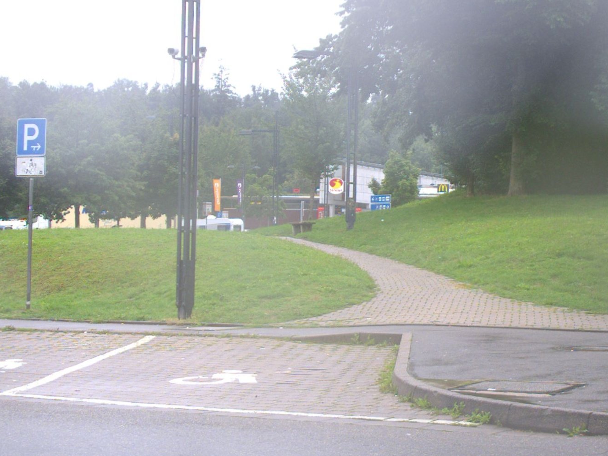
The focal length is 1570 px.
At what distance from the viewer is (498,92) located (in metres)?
51.0

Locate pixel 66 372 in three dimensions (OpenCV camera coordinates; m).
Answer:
(-2.55, 1.54, 16.86)

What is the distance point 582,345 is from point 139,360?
4981mm

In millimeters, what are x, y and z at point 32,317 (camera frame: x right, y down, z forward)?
(-4243, 1383, 24591)

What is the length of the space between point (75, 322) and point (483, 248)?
1191cm

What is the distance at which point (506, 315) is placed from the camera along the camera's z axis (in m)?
21.8

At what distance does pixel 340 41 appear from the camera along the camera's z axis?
4565cm

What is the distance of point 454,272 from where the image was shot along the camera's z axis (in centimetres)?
3046

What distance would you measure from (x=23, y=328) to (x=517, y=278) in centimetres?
912

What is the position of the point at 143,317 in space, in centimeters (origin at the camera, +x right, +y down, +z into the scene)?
(-243, 134, 2374)

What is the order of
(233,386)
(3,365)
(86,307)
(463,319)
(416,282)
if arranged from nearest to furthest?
(233,386) → (3,365) → (463,319) → (86,307) → (416,282)

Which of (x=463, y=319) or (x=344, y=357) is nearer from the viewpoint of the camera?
(x=344, y=357)

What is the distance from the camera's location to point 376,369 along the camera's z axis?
54.0ft

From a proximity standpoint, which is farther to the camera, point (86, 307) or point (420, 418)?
point (86, 307)

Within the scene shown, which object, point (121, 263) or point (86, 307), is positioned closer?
point (86, 307)

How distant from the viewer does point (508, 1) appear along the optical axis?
4552 centimetres

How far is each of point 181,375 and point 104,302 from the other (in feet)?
32.0

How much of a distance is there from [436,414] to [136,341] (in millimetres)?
8278

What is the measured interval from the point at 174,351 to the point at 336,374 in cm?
337

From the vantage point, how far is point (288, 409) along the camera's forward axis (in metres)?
13.4

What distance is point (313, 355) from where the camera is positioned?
18.1 m

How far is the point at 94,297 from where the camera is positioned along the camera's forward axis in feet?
87.9

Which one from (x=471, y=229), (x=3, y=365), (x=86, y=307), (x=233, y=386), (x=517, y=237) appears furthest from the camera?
(x=471, y=229)
